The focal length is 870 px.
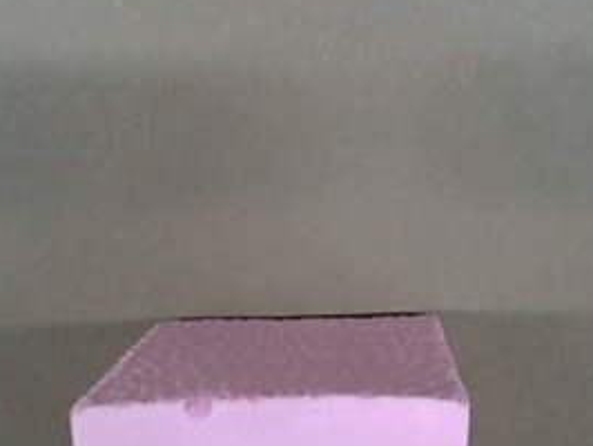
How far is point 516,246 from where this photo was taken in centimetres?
18.5

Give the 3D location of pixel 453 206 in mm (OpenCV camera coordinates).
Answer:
(34, -4, 184)

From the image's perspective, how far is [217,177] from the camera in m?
0.18

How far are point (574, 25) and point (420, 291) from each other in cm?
6.5

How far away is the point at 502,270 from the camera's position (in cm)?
18.7

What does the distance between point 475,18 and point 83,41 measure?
8.1 cm

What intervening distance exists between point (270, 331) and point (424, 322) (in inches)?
1.29

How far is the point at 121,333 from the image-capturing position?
0.19 meters

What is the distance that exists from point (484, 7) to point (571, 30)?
0.02 m

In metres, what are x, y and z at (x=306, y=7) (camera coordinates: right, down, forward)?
(0.002, -0.044, 0.175)

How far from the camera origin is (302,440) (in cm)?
13.0

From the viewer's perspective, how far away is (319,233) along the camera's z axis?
7.33 inches

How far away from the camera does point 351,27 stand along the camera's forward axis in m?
0.18

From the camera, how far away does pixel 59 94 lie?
0.18 m

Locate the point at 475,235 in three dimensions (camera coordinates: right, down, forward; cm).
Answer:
(3.9, 0.3, 18.5)

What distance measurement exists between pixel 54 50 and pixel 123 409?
8.3 centimetres

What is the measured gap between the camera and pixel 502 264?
0.19 m

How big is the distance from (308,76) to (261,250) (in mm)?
39
